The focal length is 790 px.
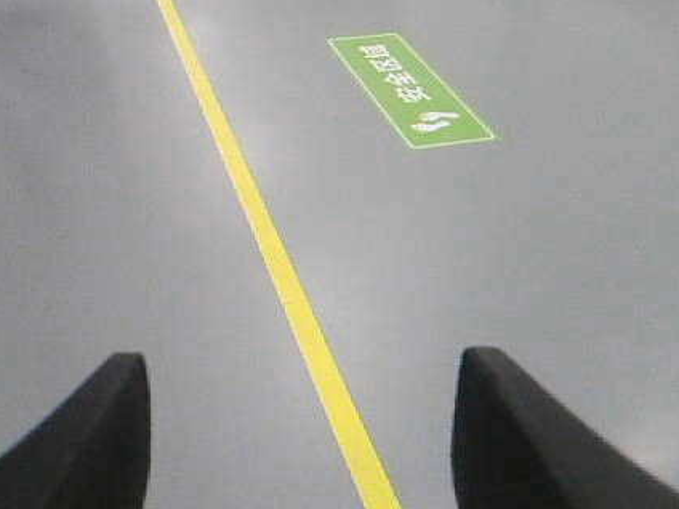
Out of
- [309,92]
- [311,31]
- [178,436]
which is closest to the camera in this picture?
[178,436]

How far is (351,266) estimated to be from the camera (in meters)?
1.71

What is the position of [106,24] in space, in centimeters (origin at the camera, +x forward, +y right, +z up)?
(264.5, -79.8, 78.7)

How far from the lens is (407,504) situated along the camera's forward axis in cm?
126.5

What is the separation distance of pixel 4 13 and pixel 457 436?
115.73 inches

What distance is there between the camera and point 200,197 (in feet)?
6.17

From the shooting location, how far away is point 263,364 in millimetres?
1472

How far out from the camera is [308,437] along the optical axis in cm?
134.9

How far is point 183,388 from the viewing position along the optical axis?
1.41 metres

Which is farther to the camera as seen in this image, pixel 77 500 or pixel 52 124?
pixel 52 124

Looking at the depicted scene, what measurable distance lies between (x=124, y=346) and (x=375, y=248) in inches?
23.29

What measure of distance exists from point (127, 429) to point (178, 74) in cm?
240.0

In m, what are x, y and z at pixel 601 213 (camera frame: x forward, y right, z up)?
(1.943, 0.631, 0.100)

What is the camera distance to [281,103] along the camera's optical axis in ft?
7.49

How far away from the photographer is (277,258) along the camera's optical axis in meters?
1.72

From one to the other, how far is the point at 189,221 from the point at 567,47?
1.60 meters

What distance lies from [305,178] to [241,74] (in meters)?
0.61

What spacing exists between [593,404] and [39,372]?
991mm

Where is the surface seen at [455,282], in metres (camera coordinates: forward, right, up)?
(1.695, 0.246, -0.059)

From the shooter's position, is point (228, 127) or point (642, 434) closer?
point (642, 434)

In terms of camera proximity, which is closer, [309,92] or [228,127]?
[228,127]

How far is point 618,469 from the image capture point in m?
0.09

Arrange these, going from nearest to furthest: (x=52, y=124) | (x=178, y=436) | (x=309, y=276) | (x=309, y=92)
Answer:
1. (x=178, y=436)
2. (x=309, y=276)
3. (x=52, y=124)
4. (x=309, y=92)
